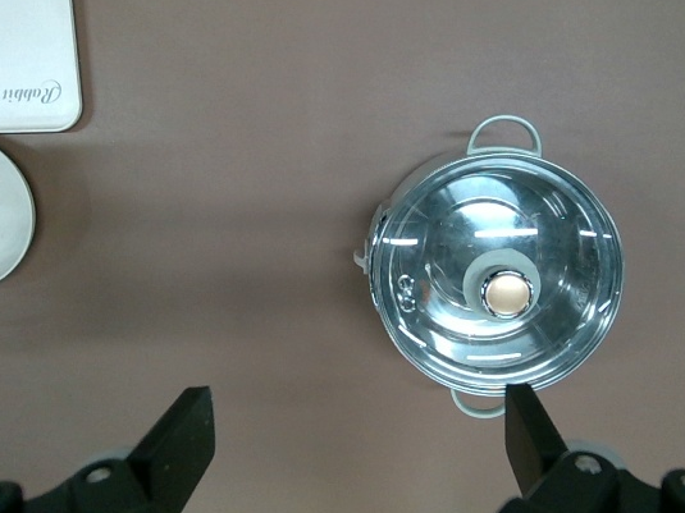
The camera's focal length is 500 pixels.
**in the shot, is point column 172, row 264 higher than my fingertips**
yes

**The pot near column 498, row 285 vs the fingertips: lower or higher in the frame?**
higher

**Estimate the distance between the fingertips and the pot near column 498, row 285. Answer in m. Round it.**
0.29 metres

